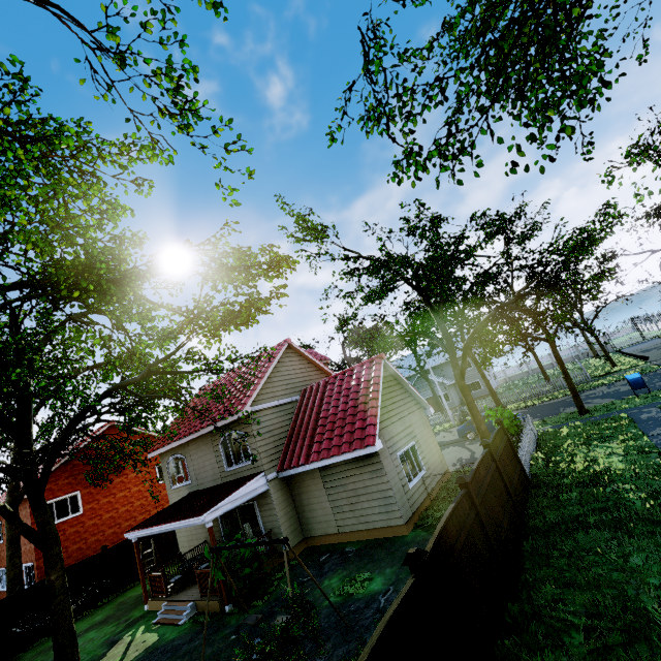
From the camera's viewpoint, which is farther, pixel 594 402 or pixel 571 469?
pixel 594 402

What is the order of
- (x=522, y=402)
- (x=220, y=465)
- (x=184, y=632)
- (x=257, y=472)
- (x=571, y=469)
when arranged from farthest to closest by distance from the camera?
1. (x=522, y=402)
2. (x=220, y=465)
3. (x=257, y=472)
4. (x=571, y=469)
5. (x=184, y=632)

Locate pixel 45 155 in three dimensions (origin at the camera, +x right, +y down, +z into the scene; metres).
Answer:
(-11.32, -6.96, 13.15)

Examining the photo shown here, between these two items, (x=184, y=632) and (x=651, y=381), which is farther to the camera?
(x=651, y=381)

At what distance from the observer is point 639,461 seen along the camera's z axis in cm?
1102

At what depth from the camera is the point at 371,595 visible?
29.2 ft

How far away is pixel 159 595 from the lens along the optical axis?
44.4 feet

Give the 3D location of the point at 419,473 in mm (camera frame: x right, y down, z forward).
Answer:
(3865, 6188, 14297)

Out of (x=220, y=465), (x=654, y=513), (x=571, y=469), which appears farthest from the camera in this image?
(x=220, y=465)

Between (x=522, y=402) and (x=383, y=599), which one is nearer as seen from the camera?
(x=383, y=599)

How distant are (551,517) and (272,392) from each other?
11.8m

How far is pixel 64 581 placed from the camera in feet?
28.3

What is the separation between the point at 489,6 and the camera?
13.0 feet

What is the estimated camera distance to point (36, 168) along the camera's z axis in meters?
13.6

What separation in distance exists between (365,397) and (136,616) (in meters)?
13.0

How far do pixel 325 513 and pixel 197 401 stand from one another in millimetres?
10801

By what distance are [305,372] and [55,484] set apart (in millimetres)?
17732

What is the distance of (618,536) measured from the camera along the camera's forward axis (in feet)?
25.2

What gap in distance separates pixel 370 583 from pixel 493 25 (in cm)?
1253

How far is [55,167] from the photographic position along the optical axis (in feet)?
44.6

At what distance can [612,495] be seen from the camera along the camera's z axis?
9414 mm

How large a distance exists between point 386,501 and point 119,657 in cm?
998

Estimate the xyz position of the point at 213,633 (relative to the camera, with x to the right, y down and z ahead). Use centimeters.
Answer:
(-354, 916, 999)
